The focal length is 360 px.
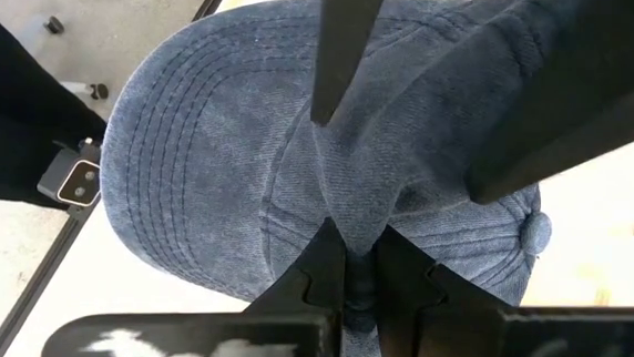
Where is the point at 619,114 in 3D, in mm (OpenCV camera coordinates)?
(53, -11, 62)

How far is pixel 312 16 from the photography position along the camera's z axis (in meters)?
0.136

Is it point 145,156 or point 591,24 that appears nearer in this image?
point 591,24

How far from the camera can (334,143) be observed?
3.90 inches

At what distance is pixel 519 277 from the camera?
13.1 centimetres

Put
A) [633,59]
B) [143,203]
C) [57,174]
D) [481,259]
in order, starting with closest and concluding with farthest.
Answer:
[633,59] → [481,259] → [143,203] → [57,174]

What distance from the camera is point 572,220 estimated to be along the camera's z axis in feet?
1.113

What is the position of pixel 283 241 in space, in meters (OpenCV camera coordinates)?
(-0.012, 0.022, 0.125)

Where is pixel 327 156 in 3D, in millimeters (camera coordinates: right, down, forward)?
(3, -6, 98)

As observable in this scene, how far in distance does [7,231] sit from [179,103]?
156.9 cm

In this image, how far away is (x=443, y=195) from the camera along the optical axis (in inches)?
3.76

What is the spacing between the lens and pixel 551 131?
7.0 cm

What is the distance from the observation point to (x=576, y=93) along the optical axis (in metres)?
0.069

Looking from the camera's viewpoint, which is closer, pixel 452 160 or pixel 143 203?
pixel 452 160

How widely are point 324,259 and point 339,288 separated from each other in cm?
1.2

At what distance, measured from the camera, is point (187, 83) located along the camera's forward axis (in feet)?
0.459

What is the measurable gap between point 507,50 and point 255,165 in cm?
8.6

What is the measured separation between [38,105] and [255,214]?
84.6cm

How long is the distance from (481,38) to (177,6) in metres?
1.681

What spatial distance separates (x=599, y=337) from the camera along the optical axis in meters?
0.035

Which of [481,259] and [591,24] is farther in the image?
[481,259]

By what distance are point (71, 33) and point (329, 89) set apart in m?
1.870

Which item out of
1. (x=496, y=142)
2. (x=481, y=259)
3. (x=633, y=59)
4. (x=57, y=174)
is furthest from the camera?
(x=57, y=174)
